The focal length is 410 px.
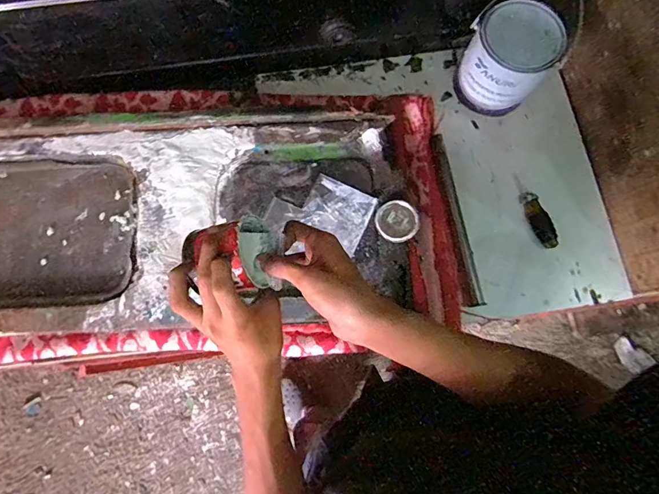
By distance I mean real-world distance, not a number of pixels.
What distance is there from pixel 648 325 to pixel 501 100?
1102 millimetres

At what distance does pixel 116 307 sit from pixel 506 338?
3.858 feet

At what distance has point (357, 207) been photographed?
28.47 inches

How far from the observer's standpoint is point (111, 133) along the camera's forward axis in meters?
0.719

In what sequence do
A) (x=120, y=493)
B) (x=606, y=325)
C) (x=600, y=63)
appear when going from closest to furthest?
(x=600, y=63), (x=120, y=493), (x=606, y=325)

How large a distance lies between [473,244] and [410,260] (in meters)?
0.150

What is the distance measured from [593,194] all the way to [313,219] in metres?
0.550

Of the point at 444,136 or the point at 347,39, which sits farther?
the point at 444,136

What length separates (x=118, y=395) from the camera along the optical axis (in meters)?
1.329

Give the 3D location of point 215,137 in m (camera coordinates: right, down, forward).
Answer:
(-0.206, -0.198, 0.725)

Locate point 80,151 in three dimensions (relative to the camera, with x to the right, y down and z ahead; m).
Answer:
(-0.452, -0.174, 0.716)

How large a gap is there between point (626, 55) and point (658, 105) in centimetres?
10.6

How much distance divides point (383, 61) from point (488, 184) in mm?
341

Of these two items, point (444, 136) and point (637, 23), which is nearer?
point (637, 23)

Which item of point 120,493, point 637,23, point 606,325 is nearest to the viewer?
point 637,23

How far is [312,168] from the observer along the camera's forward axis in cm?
73.3

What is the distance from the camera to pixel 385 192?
2.388 feet

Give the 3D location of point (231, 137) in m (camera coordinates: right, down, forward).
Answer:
(-0.177, -0.199, 0.729)

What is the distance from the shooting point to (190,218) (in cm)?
71.2

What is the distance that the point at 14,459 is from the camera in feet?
4.215

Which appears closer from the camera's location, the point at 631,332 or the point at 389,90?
the point at 389,90

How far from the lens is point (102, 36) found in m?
0.680

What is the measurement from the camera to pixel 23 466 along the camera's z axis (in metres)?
1.281
